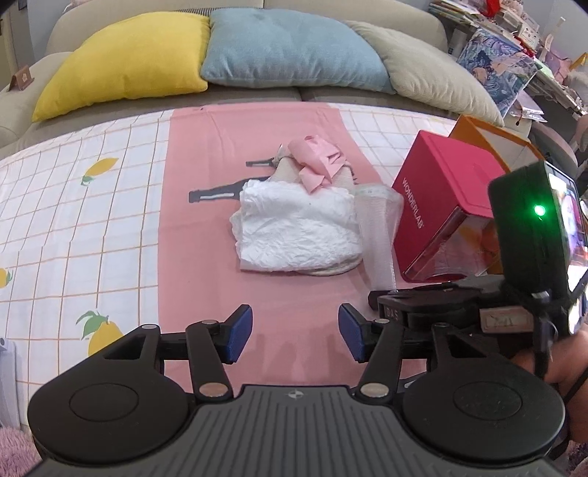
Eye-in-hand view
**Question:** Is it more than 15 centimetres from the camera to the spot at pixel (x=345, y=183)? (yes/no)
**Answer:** yes

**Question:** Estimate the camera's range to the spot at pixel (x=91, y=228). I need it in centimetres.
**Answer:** around 25.9 centimetres

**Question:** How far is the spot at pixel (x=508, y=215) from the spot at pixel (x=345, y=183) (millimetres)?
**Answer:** around 238 millimetres

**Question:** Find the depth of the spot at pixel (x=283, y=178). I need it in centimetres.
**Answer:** around 31.3 centimetres

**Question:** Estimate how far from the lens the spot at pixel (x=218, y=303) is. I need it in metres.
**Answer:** around 0.238 metres

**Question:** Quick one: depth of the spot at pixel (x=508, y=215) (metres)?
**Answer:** around 0.089 metres

